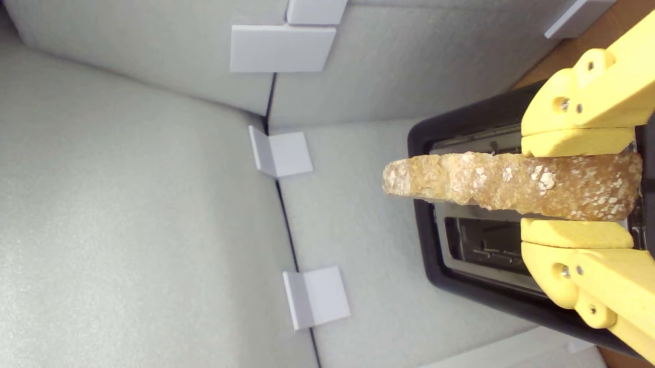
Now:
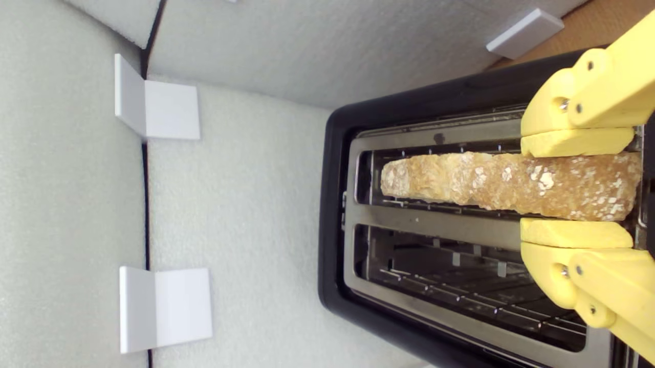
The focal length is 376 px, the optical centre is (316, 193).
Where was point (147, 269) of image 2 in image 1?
[297, 271]
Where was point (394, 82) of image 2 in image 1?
[466, 83]
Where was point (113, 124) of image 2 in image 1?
[257, 175]
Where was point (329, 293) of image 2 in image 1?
[435, 274]
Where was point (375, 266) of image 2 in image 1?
[469, 248]
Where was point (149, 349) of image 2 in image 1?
[310, 327]
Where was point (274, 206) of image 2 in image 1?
[379, 209]
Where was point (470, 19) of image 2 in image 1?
[517, 23]
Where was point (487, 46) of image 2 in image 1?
[545, 34]
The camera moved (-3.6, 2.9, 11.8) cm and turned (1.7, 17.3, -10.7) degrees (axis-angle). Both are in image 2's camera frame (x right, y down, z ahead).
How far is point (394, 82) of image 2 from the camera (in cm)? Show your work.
Same point in image 1: (466, 83)
Lens distortion: small
With the camera's turn undone = (466, 83) rotated by (-1.7, -17.3, 10.7) degrees = (360, 120)
Parallax in y = 120 - 82 = 38 px
Pixels from centre = 120 - 193 = -73 px
Depth = (focal length * move down - pixels from centre * move ahead) / parallax = (376 * 2.9 - (-73) * 11.8) / 38 = (1090.4 - (-861.4)) / 38 = 1951.8 / 38 = 51.4 cm
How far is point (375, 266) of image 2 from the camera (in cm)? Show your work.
Same point in image 1: (469, 248)
Lens distortion: small
With the camera's turn undone = (469, 248) rotated by (-1.7, -17.3, 10.7) degrees = (336, 271)
Parallax in x = 336 - 375 = -39 px
Pixels from centre = 336 - 316 = 20 px
Depth = (focal length * move right - pixels from centre * move ahead) / parallax = (376 * (-3.6) - 20 * 11.8) / (-39) = (-1353.6 - 236) / (-39) = -1589.6 / (-39) = 40.8 cm
